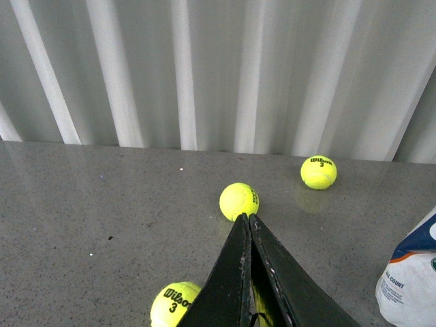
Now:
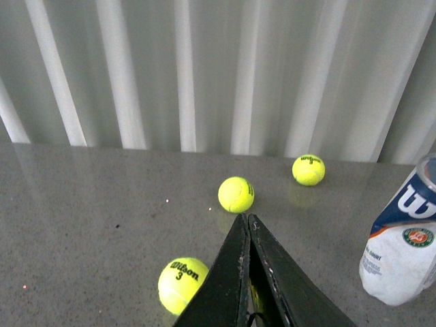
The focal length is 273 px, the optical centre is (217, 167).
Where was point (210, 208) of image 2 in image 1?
[210, 217]
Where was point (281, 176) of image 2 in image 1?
[289, 177]
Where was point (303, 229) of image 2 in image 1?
[312, 240]
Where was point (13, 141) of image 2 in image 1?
[3, 139]
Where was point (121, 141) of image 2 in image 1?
[117, 139]
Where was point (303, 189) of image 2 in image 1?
[312, 193]
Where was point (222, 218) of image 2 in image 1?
[224, 228]
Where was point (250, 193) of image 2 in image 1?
[254, 201]
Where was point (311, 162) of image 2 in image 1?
[322, 164]
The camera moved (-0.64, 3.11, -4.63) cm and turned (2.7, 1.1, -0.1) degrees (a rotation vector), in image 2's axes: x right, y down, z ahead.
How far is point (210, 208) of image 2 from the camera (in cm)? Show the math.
Match in image 1: (210, 217)
Lens distortion: small
Corrected for the turn = (210, 217) rotated by (-2.7, -1.1, 0.1) degrees = (205, 230)
Disparity in y = 230 - 208 = 22 px
Pixels from centre = 230 - 167 = 63 px
Depth = (focal length * move down - pixels from centre * move ahead) / disparity = (273 * 3.11 - 63 * (-4.63)) / 22 = (849.03 - (-291.69)) / 22 = 1140.72 / 22 = 51.9 cm
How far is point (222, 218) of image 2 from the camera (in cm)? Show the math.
Match in image 1: (224, 228)
Lens distortion: small
Corrected for the turn = (224, 228) rotated by (-2.7, -1.1, 0.1) degrees = (219, 242)
Disparity in y = 242 - 218 = 24 px
Pixels from centre = 242 - 167 = 75 px
Depth = (focal length * move down - pixels from centre * move ahead) / disparity = (273 * 3.11 - 75 * (-4.63)) / 24 = (849.03 - (-347.25)) / 24 = 1196.28 / 24 = 49.8 cm
